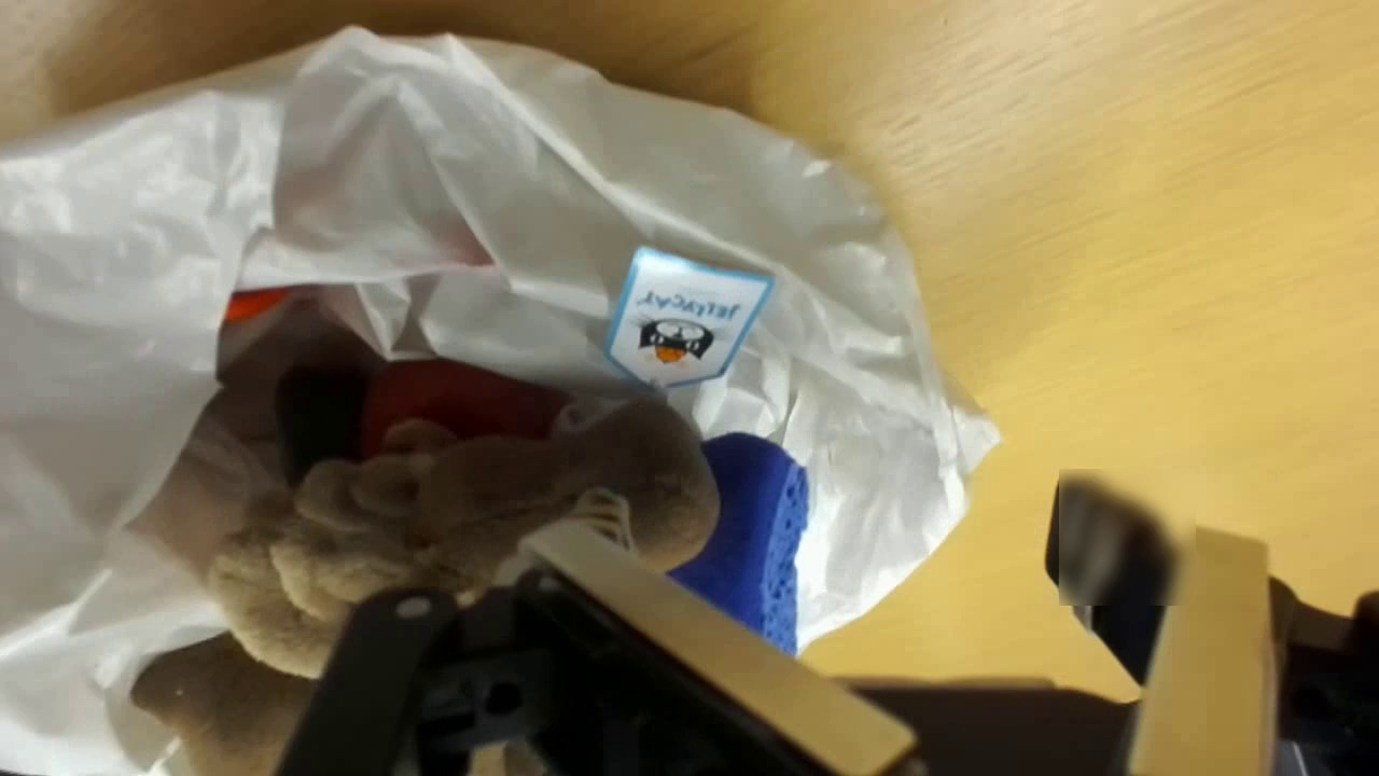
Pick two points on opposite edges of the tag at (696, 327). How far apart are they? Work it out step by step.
Real span: about 3.3 cm
Opposite edges: (617, 307), (744, 339)
Span in the image = sqrt((744 - 617)^2 + (339 - 307)^2) = 131 px
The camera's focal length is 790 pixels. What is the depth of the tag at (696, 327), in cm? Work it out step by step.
Depth = focal length * real span / span in the image = 790 * 3.3 / 131 = 19.9 cm
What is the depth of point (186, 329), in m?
0.166
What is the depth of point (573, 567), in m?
0.113
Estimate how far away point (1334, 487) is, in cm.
44.5
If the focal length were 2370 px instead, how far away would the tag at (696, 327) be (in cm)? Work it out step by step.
Depth = focal length * real span / span in the image = 2370 * 3.3 / 131 = 59.7 cm
